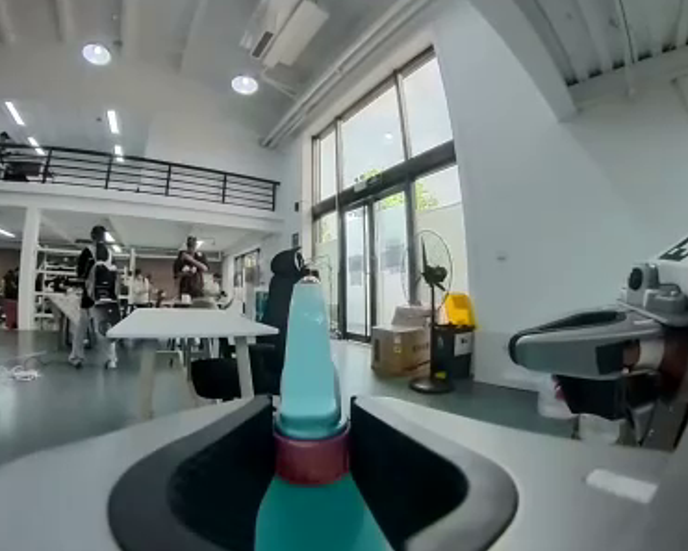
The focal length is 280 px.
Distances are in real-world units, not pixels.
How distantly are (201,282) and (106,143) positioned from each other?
5.95m

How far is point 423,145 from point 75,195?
229.36 inches

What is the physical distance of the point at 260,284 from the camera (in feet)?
21.05

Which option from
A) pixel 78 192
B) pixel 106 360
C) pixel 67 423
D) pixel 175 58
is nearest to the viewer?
pixel 67 423

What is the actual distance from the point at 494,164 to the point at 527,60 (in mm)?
1232

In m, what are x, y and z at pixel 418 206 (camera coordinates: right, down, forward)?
(1.020, -0.928, 3.738)

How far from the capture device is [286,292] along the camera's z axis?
1557 mm

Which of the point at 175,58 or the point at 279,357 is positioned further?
the point at 175,58

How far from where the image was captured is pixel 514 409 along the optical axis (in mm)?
1845

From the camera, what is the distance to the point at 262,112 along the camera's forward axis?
19.548 ft

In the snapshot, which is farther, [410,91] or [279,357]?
[410,91]

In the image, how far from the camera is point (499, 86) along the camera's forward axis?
241.2 centimetres

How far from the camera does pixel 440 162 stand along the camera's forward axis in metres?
3.32

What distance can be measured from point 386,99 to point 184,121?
14.044ft

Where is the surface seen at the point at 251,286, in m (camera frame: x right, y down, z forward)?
(-2.145, 0.267, 6.249)

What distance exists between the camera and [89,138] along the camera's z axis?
5148 mm

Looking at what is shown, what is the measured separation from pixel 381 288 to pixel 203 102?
5569mm

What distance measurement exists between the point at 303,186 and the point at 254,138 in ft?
6.54

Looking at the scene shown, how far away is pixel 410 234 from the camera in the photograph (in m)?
3.80

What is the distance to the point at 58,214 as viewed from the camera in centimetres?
372.2

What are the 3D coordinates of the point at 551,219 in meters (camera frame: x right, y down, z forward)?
(1.828, -0.469, 2.184)

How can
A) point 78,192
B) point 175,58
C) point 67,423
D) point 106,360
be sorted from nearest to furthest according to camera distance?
point 67,423, point 106,360, point 78,192, point 175,58

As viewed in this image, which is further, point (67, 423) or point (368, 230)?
point (368, 230)
